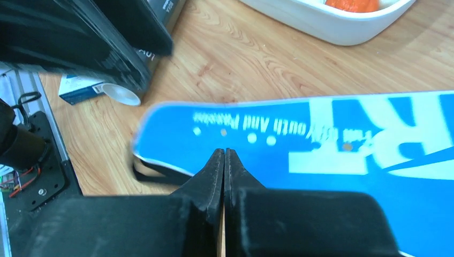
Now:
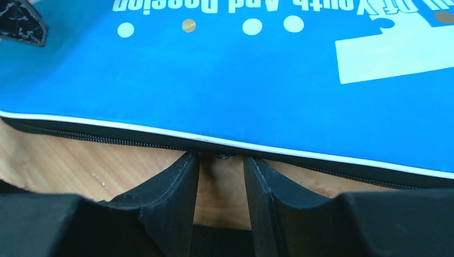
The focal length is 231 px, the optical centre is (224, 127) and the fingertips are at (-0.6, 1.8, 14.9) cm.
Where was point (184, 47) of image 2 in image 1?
[220, 142]
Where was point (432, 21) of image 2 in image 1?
[341, 147]
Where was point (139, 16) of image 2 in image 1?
[203, 126]
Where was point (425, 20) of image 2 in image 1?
[337, 147]
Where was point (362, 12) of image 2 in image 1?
[308, 137]
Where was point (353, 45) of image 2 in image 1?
[298, 155]
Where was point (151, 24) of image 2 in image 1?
[208, 130]
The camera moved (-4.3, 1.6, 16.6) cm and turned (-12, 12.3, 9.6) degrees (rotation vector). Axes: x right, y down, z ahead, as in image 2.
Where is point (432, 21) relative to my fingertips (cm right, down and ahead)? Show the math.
Same point in image 1: (341, 147)
Lens distortion: small
Corrected for the turn = (341, 147) rotated by (12, -12.3, -9.6) degrees = (283, 84)
Parallax in x = 283 - 432 = -149 px
Pixels from centre = 283 - 224 = 59 px
Depth = (focal length · move right - pixels from centre · move ahead) / parallax = (231 · (-4.3) - 59 · 16.6) / (-149) = (-993.3 - 979.4) / (-149) = -1972.7 / (-149) = 13.2 cm
Right of the camera = (x - centre x) · depth / focal length = (432 - 224) · 13.2 / 231 = 11.9 cm
Down from the camera = (y - centre y) · depth / focal length = (21 - 127) · 13.2 / 231 = -6.1 cm
From the fingertips = (right, down, depth) - fingertips = (11.9, -6.1, 13.2) - (-0.6, 1.8, 14.9) = (12.5, -7.9, -1.7) cm
Is that point where the fingertips would close? no
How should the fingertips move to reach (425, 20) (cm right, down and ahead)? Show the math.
Same point in image 1: (337, 147)
Lens distortion: small
Corrected for the turn = (337, 147) rotated by (12, -12.3, -9.6) degrees = (279, 85)
Parallax in x = 279 - 425 = -146 px
Pixels from centre = 279 - 224 = 55 px
Depth = (focal length · move right - pixels from centre · move ahead) / parallax = (231 · (-4.3) - 55 · 16.6) / (-146) = (-993.3 - 913) / (-146) = -1906.3 / (-146) = 13.1 cm
Right of the camera = (x - centre x) · depth / focal length = (425 - 224) · 13.1 / 231 = 11.4 cm
Down from the camera = (y - centre y) · depth / focal length = (20 - 127) · 13.1 / 231 = -6.1 cm
From the fingertips = (right, down, depth) - fingertips = (11.4, -6.1, 13.1) - (-0.6, 1.8, 14.9) = (12.0, -7.9, -1.8) cm
Is that point where the fingertips would close? no
